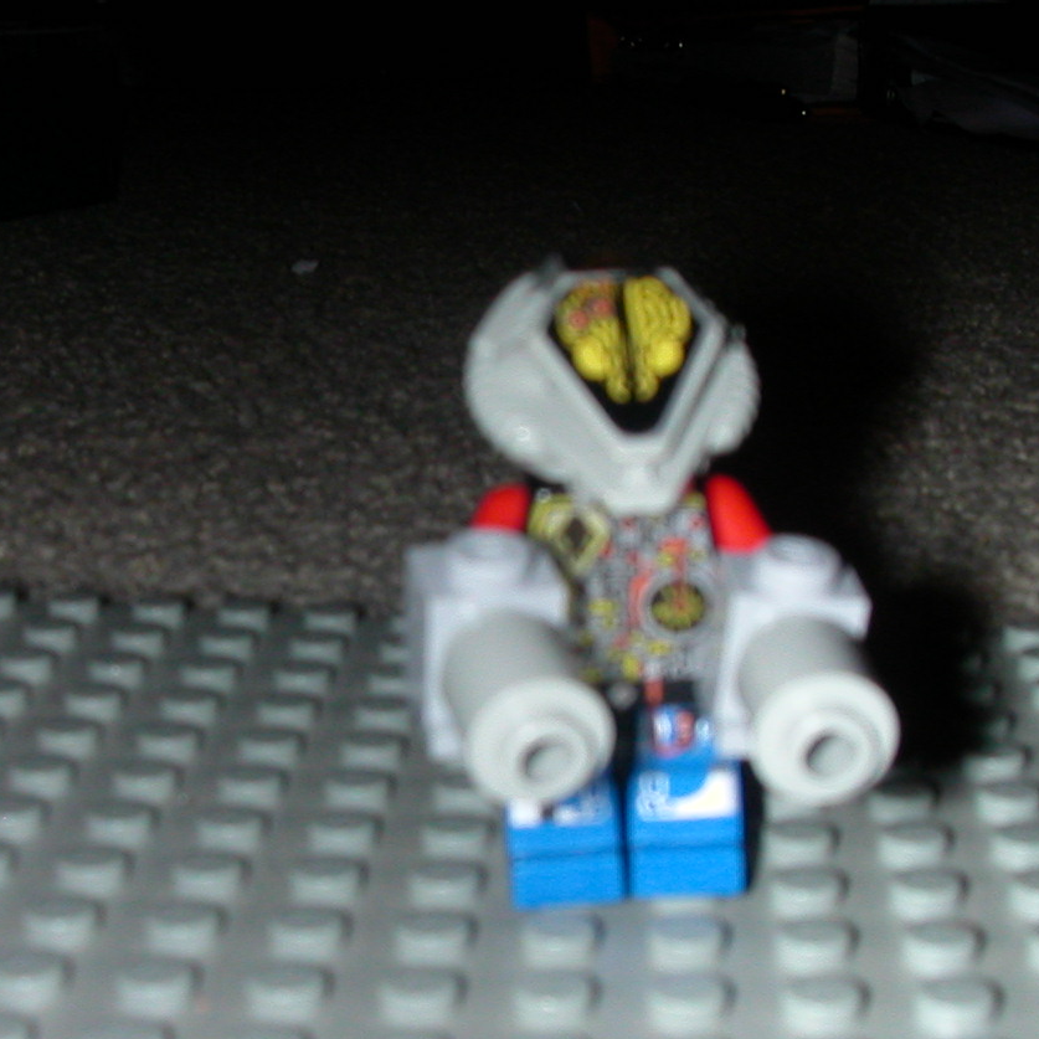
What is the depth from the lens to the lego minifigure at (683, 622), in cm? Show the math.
Edges: (650, 270), (650, 899)
True size across the view ≈ 3.8 cm
Size in pixels = 899 - 270 = 629 px
Focal length ≈ 2120 px
Distance from the camera = focal length * true size / size in pixels = 2120 * 3.8 / 629 = 12.8 cm
